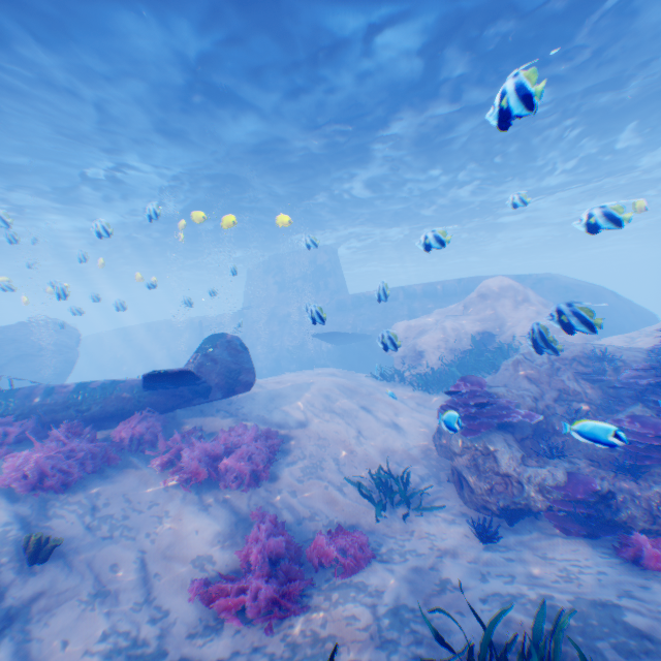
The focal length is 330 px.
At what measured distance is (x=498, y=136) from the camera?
16.0 m

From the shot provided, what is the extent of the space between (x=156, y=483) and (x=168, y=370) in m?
2.70

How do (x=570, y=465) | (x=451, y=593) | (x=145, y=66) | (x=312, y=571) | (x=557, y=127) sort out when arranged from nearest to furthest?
1. (x=451, y=593)
2. (x=312, y=571)
3. (x=570, y=465)
4. (x=145, y=66)
5. (x=557, y=127)

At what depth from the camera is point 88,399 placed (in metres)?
8.25

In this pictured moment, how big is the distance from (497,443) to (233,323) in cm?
2446

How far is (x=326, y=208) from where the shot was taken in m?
24.1

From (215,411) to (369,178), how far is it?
16056 millimetres

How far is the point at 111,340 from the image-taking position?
109 ft

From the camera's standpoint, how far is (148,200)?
20.2 m

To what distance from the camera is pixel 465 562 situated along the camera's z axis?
5.65 m

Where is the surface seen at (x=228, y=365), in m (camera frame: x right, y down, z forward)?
(-2.92, 0.99, 9.49)

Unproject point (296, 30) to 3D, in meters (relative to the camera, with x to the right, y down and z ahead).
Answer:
(-0.95, -8.48, 9.34)

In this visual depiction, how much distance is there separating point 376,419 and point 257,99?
12132 mm

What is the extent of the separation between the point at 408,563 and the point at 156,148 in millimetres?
17552

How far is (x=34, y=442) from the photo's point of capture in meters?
7.56

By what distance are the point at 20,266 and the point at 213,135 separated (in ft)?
111

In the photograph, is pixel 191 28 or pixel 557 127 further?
pixel 557 127

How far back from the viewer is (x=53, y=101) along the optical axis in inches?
446

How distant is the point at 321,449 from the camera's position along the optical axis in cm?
924

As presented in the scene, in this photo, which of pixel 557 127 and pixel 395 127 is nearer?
pixel 395 127

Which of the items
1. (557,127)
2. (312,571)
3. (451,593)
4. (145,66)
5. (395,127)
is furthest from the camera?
(557,127)

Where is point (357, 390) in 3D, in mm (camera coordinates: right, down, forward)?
(1018, 2247, 12289)

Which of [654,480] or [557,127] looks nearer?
[654,480]
